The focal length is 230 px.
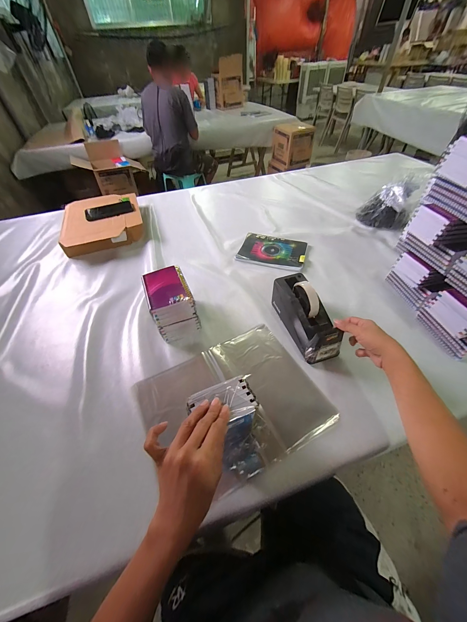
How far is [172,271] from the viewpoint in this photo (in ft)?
1.852

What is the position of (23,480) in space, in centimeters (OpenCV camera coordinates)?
(-35.3, 28.5, 38.6)

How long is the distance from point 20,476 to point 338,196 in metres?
1.325

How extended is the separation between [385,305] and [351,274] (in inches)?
5.56

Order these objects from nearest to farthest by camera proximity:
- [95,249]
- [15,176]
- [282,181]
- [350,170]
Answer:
[95,249]
[282,181]
[350,170]
[15,176]

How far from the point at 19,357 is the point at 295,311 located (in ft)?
2.131

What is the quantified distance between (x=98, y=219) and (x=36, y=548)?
0.870m

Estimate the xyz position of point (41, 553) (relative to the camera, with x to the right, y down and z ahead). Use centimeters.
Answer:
(-27.1, 34.4, 32.5)

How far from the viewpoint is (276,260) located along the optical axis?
0.741 meters

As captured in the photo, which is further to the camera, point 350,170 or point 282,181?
point 350,170

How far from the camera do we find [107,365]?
0.524 m

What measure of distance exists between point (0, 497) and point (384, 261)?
1023 millimetres

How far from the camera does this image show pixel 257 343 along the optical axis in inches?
21.66

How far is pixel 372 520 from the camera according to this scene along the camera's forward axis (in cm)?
92.6

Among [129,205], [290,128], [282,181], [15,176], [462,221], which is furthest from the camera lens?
[290,128]

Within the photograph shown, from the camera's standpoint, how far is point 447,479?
0.278 m

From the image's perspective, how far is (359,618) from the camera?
217mm

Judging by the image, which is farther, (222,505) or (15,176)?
(15,176)

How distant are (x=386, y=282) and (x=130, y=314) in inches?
28.31

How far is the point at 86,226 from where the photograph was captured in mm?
815

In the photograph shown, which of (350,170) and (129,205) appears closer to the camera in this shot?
(129,205)

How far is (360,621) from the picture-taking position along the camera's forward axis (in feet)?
0.697

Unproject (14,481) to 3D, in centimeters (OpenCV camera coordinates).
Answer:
(-36.8, 28.6, 38.6)
